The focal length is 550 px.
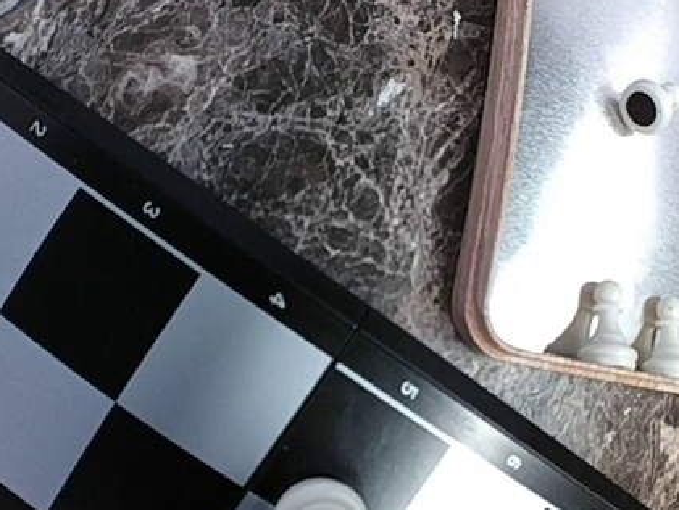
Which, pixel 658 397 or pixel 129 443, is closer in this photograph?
pixel 129 443

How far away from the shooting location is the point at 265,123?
129mm

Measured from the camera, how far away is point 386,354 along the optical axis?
113mm

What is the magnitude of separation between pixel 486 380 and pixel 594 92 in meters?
0.087

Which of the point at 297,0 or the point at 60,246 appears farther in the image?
the point at 297,0

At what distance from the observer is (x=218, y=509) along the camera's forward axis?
10.5 centimetres

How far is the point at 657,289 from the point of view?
14.3cm

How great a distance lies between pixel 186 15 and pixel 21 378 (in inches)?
3.71

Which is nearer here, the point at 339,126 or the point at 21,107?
the point at 21,107

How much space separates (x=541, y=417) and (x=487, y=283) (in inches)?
1.75

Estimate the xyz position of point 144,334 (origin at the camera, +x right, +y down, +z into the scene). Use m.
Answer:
(-0.039, 0.016, 0.105)

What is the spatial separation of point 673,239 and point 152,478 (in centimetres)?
15.4

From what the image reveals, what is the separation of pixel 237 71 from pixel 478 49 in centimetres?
6.4

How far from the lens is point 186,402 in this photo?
0.105 m

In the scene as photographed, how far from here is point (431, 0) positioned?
139mm

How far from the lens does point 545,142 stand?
0.140 m

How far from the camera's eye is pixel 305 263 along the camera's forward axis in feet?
0.370

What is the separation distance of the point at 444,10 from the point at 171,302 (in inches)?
4.06

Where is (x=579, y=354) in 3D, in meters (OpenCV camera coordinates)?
(0.061, 0.024, 0.130)

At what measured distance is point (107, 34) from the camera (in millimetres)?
124

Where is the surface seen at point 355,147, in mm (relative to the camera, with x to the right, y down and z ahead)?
(4, -26, 132)
